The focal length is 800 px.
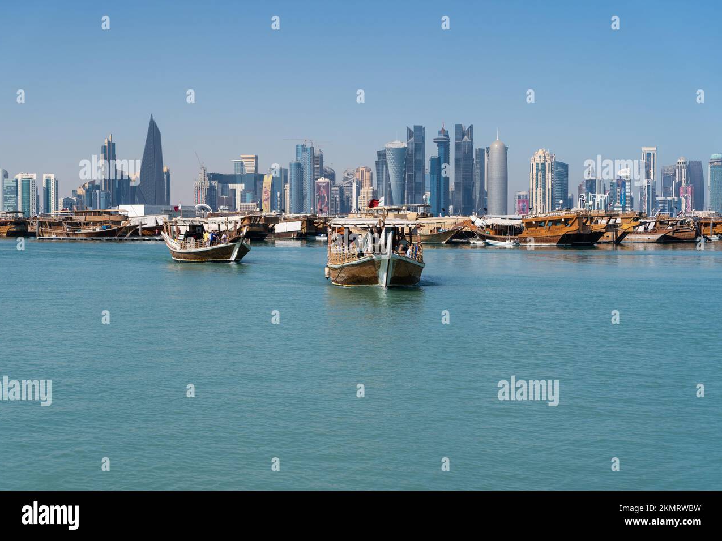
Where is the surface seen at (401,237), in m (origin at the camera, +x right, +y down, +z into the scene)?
(3.17, -2.61, 63.34)

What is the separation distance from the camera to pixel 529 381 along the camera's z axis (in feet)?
102

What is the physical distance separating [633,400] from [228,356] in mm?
17430

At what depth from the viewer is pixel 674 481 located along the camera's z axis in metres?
21.0

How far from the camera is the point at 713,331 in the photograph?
44.8 m

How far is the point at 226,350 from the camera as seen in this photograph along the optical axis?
124 feet

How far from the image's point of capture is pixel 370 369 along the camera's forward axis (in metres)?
33.6

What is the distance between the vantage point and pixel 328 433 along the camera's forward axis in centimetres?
2472

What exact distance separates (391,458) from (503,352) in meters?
15.9

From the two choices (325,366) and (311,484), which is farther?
(325,366)

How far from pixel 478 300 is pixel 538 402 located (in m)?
28.6

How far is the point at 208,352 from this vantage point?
122ft

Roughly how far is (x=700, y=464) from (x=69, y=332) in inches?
1265

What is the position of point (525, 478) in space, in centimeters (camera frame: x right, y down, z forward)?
(430, 543, 2098)

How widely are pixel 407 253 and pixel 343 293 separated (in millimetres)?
6146

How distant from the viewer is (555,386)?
30.5 m

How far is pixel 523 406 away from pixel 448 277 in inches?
1919

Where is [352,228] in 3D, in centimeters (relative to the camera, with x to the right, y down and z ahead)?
(-70, -350, 6675)

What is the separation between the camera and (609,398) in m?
28.9
